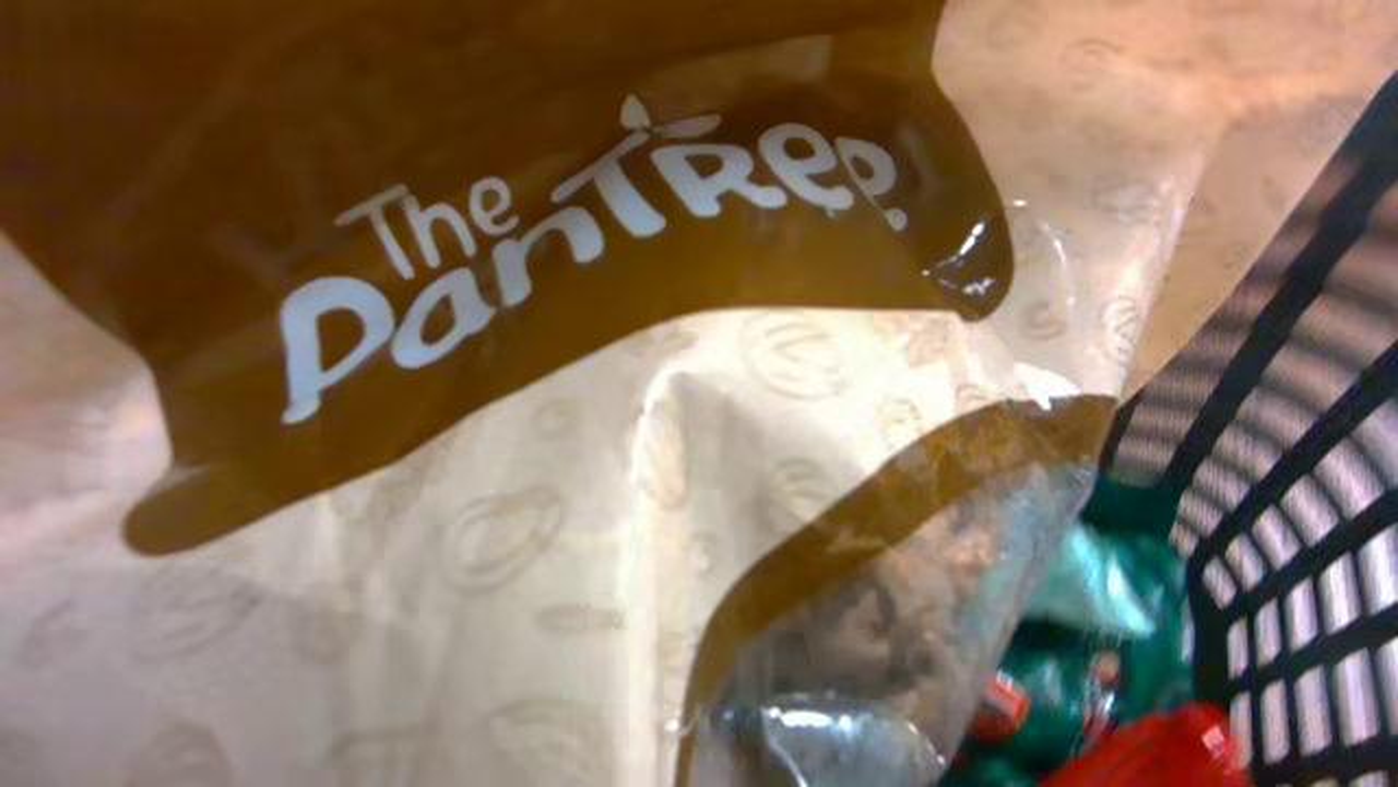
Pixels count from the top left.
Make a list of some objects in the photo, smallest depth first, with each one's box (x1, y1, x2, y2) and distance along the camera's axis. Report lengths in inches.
- black plastic basket: [1103, 77, 1398, 787]; 10.1 in
- green plastic package: [946, 479, 1193, 787]; 10.5 in

